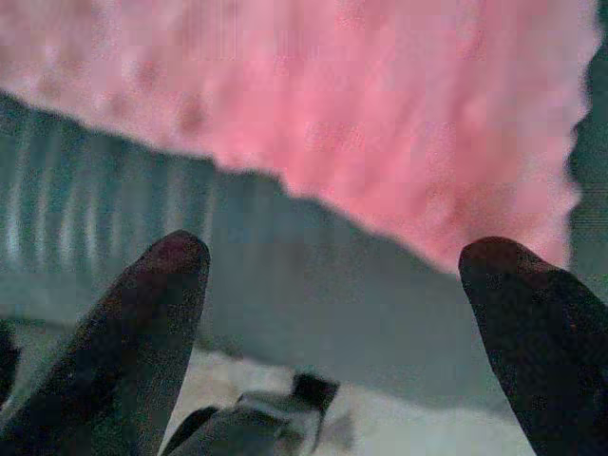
In terms of distance from the camera, does the surface at (180, 198) exceed the surface at (556, 375)? Reply YES or NO.
YES.
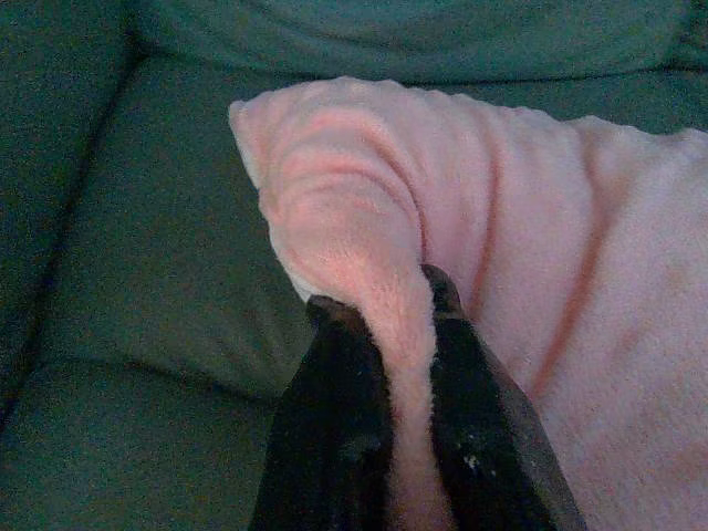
In terms of distance from the camera, does the surface at (658, 222) exceed the surface at (61, 490)? Reply YES or NO.
NO.
